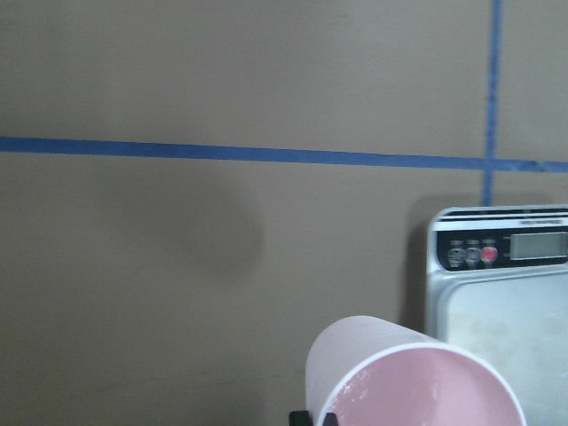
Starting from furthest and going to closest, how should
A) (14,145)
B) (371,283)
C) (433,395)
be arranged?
(371,283) > (14,145) > (433,395)

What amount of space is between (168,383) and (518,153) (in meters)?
0.350

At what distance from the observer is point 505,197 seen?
1.193 ft

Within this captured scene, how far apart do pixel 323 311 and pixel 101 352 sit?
169mm

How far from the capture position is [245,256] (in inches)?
12.54

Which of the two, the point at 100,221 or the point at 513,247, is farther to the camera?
the point at 513,247

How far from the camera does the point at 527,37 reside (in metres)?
0.359

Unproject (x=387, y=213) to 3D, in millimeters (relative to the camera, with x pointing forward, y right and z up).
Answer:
(341, 85, 2)

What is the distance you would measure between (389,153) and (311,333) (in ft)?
0.522

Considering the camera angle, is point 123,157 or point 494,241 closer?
point 123,157

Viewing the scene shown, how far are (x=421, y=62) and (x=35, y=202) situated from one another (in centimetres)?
31.4

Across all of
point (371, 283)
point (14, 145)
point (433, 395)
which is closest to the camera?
point (433, 395)

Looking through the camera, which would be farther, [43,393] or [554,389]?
[554,389]

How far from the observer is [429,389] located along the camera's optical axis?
0.213 m

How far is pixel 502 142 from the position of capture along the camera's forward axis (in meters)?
0.360

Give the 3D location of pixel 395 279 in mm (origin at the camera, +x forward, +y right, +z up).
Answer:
(345, 93, -53)

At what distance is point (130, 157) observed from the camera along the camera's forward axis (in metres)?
0.298

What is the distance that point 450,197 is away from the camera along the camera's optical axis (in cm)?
35.2

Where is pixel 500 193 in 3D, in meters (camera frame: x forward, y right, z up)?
(0.362, 0.190, 0.020)

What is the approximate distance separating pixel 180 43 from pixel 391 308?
0.266 metres

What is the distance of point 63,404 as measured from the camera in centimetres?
29.6

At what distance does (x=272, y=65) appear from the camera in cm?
31.5

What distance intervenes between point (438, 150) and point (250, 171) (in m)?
0.160
